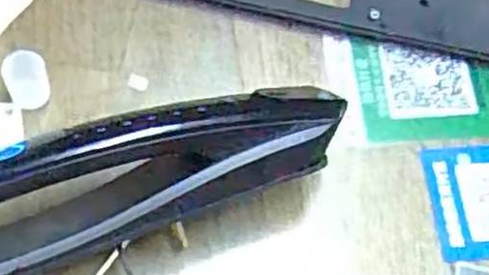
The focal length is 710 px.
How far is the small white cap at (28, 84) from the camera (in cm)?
48.7
